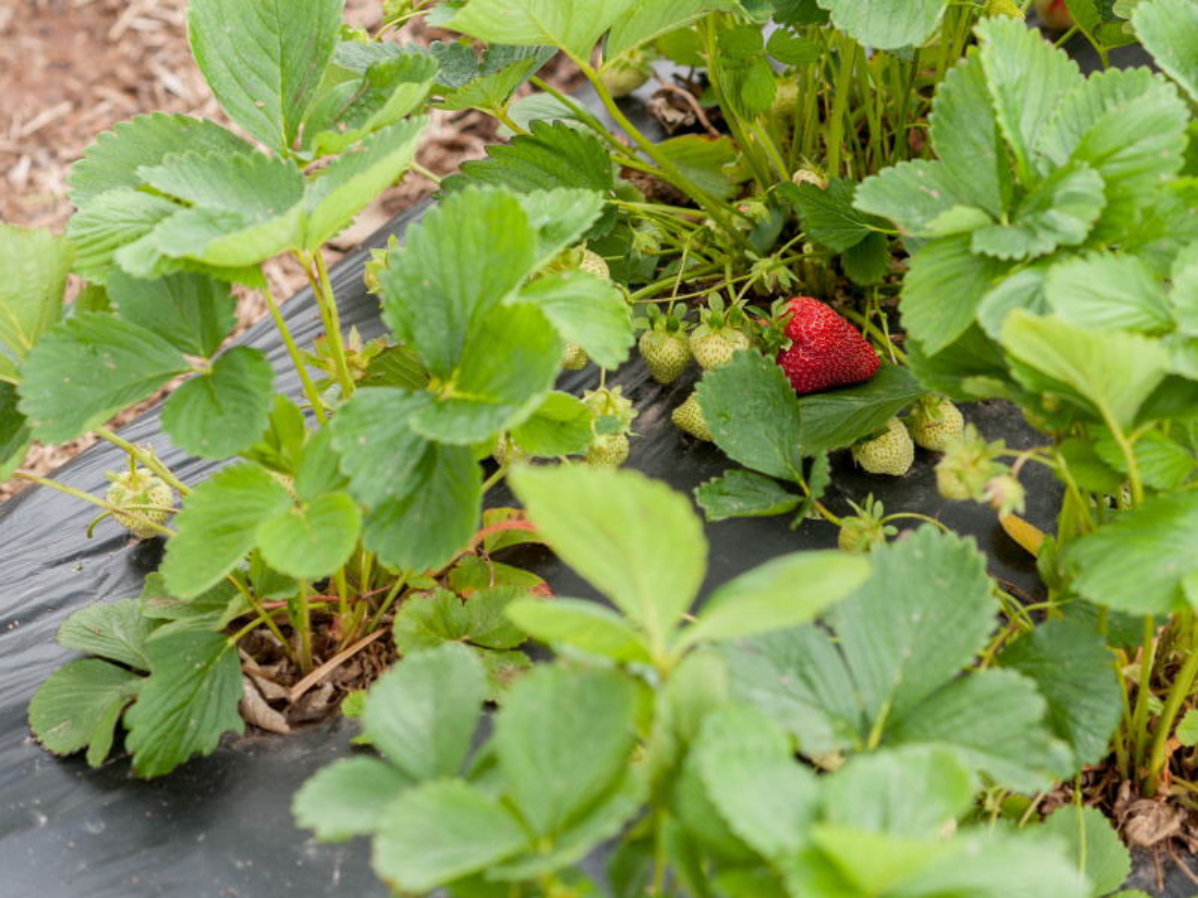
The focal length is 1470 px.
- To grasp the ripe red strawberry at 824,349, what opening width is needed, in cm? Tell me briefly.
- 3.5 cm wide.
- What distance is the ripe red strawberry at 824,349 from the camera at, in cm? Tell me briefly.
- Its depth is about 60.1 cm.
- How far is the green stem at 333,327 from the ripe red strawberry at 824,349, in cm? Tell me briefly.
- Best guess: 21.0 cm.
